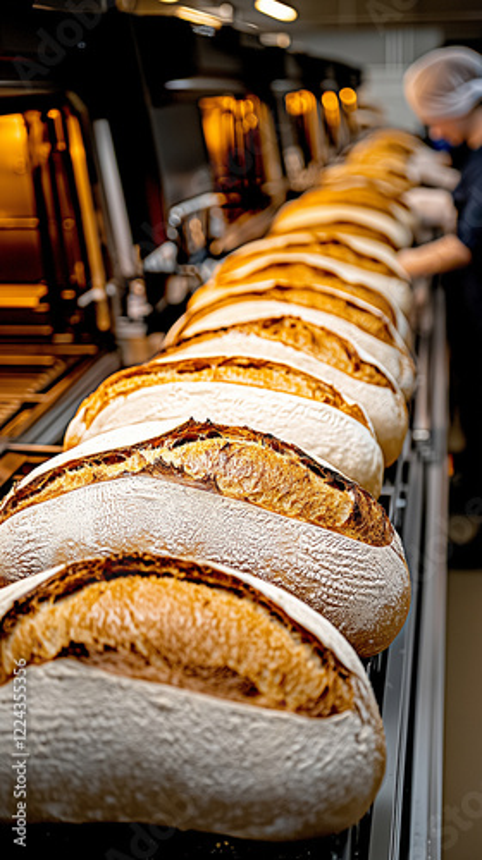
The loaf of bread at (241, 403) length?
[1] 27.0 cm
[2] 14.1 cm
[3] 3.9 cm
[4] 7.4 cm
1
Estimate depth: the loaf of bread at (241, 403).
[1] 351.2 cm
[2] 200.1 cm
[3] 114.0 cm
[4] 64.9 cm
3
